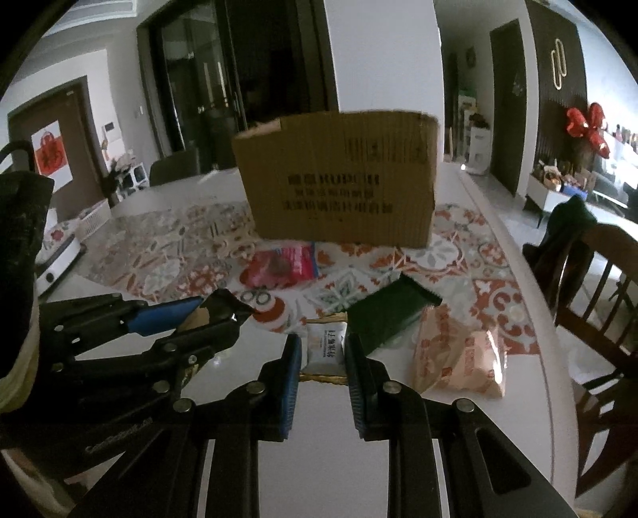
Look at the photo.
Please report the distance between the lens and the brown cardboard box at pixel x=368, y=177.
Looks like 9.3 inches.
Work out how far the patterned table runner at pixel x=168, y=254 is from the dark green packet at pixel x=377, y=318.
Straight line: 13.6 inches.
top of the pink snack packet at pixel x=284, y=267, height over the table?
It reaches 1.0 inches.
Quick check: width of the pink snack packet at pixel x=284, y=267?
Maybe 1.7 inches.
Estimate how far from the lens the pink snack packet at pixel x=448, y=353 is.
It's roughly 5.5 inches from the lens.
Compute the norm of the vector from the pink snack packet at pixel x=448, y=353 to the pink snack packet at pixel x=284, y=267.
That's roughly 7.0 inches.
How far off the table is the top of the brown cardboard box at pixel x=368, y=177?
It reaches 6.0 inches.
